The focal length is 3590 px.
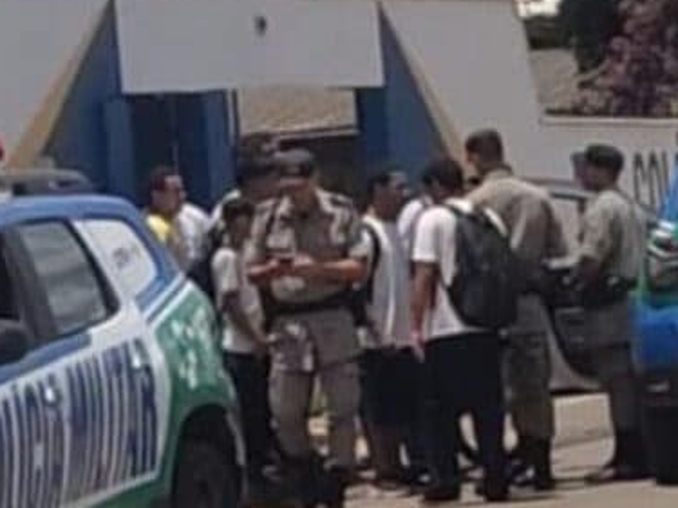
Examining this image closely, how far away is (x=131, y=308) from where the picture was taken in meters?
13.9

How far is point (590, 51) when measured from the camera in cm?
4486

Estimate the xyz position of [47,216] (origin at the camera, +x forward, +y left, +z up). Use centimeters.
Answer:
(1373, 112, 15)

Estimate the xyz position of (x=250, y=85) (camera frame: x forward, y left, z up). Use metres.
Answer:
(26.22, 0.65, 1.23)

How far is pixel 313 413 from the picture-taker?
21.4 metres

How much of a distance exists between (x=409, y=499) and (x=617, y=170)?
2.31 metres

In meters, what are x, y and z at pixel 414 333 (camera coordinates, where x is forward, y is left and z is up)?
(19.42, -0.41, -0.43)

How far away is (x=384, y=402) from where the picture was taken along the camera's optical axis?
20.3 m

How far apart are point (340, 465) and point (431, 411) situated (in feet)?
2.69

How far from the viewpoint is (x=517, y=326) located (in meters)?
19.9

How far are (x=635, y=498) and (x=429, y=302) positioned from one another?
1495 mm

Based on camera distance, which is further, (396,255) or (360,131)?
(360,131)

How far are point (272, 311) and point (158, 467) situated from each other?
5048mm

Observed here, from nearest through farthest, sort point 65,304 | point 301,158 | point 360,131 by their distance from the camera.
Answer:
point 65,304 < point 301,158 < point 360,131

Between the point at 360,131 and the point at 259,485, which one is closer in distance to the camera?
the point at 259,485

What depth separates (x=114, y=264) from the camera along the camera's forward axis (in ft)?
46.0

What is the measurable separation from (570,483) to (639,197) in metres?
11.7

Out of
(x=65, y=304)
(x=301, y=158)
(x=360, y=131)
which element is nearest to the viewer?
(x=65, y=304)

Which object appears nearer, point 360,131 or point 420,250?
point 420,250

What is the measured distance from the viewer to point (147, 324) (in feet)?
45.9

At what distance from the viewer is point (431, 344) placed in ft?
63.2

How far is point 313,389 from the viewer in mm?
19219

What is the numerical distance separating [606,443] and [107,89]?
162 inches
